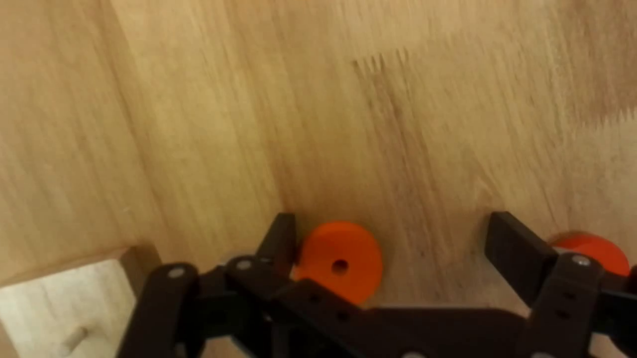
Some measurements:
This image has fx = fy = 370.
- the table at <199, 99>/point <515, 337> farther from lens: The table at <199, 99>.
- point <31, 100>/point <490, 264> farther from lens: Point <490, 264>.
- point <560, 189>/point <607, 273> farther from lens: Point <560, 189>.
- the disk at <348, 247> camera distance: 0.143 m.
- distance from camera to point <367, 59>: 0.139 m.
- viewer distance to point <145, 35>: 0.133 m.
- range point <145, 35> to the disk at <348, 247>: 0.109 m.
